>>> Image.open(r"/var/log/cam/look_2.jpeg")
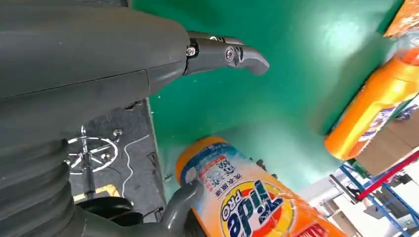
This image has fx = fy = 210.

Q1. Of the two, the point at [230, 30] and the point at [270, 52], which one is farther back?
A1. point at [270, 52]

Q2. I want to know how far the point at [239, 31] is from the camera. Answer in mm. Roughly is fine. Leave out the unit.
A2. 194

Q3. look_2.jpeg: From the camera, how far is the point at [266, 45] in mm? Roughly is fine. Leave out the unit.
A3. 222

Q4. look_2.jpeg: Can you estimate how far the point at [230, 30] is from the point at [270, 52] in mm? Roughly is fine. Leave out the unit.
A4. 65

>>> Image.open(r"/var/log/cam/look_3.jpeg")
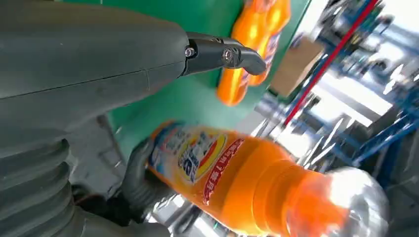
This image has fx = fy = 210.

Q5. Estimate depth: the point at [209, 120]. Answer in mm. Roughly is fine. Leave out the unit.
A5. 752

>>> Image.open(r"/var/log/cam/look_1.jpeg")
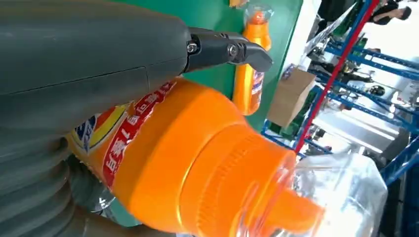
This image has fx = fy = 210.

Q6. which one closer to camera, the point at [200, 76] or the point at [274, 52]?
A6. point at [200, 76]

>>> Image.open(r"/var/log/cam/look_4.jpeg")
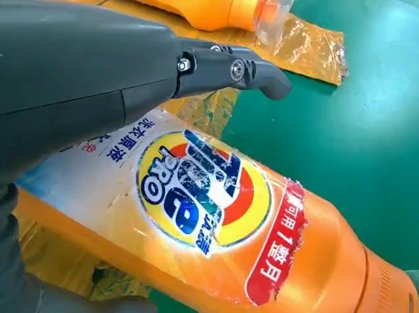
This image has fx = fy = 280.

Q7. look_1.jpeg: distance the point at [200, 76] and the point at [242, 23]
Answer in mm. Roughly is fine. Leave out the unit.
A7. 157

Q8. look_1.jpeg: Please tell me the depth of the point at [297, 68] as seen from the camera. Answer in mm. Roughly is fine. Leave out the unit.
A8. 953

